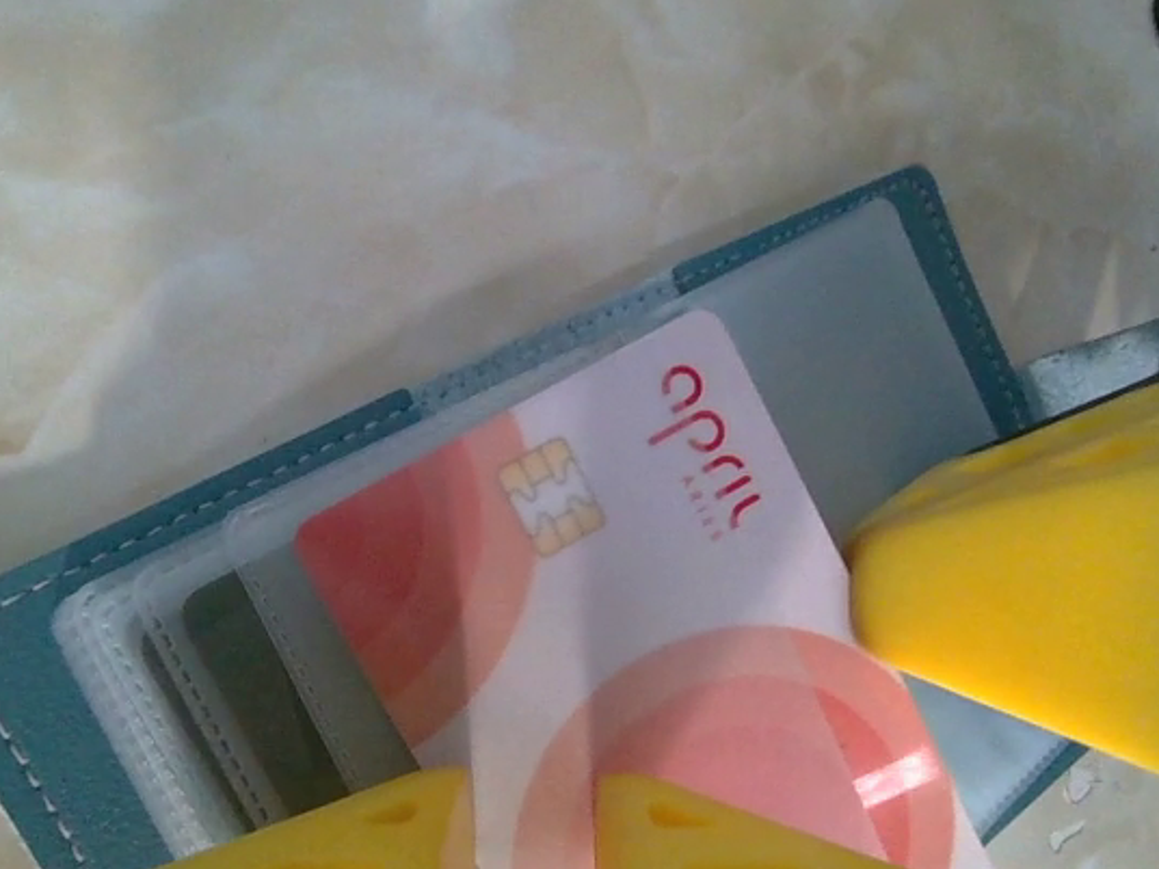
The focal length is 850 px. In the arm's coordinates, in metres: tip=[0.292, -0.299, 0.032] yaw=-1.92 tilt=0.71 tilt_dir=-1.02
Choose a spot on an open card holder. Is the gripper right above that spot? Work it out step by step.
Open card holder: at (1, 675)
Where the gripper would land: (533, 814)
Offset right in the picture ≈ -0.052 m
Offset up in the picture ≈ 0.016 m
Picture right, in the arm's axes = (cos(yaw), sin(yaw)) = (cos(-1.92), sin(-1.92)) = (-0.342, -0.940)
Picture up, in the arm's axes = (-sin(yaw), cos(yaw)) = (0.940, -0.342)
Move = offset right * picture right + offset up * picture up = -0.052 * (-0.342, -0.940) + 0.016 * (0.940, -0.342) = (0.033, 0.043) m
Target = tip + move = (0.292, -0.299) + (0.033, 0.043) = (0.325, -0.256) m
Length of the move = sqrt(0.033^2 + 0.043^2) = 0.054 m
Lined up (within 0.02 m)? 0.054 >= 0.02, so no
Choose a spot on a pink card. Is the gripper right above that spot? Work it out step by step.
Pink card: at (671, 608)
Where the gripper would land: (533, 814)
Offset right in the picture ≈ 0.014 m
Offset up in the picture ≈ 0.022 m
Picture right, in the arm's axes = (cos(yaw), sin(yaw)) = (cos(-1.92), sin(-1.92)) = (-0.342, -0.940)
Picture up, in the arm's axes = (-sin(yaw), cos(yaw)) = (0.940, -0.342)
Move = offset right * picture right + offset up * picture up = 0.014 * (-0.342, -0.940) + 0.022 * (0.940, -0.342) = (0.016, -0.021) m
Target = tip + move = (0.292, -0.299) + (0.016, -0.021) = (0.308, -0.320) m
Length of the move = sqrt(0.016^2 + (-0.021)^2) = 0.026 m
Lined up (within 0.02 m)? 0.026 >= 0.02, so no
